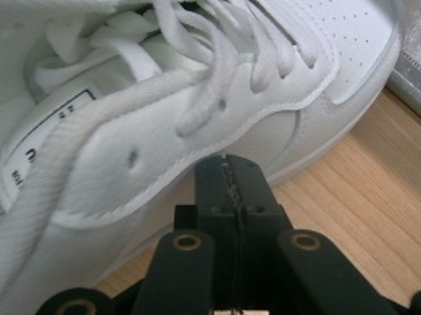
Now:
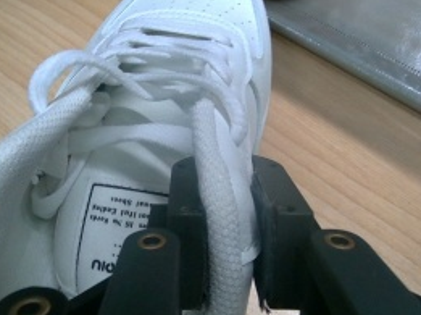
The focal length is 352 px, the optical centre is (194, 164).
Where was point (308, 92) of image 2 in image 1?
hidden
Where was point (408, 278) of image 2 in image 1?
[372, 278]
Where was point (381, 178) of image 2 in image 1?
[363, 174]
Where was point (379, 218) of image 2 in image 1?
[354, 215]
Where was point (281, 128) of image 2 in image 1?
hidden
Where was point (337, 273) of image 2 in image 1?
on the gripper
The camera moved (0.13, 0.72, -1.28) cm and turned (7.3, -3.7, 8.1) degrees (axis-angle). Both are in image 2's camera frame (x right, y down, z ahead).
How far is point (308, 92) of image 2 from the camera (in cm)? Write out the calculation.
In image 1: hidden, so can't triangulate
Estimated depth ≈ 22.1 cm
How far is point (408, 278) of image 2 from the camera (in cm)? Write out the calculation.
In image 1: (372, 278)
Lens distortion: small
Corrected for the turn = (372, 278) rotated by (-7.3, 3.7, -8.1) degrees = (430, 304)
Parallax in y = 304 − 278 = 26 px
Pixels from centre = 304 − 164 = 140 px
Depth = (focal length × move down − pixels from centre × move ahead) / parallax = (352 × 0.72 − 140 × (-1.28)) / 26 = (253.44 − (-179.2)) / 26 = 432.64 / 26 = 16.6 cm
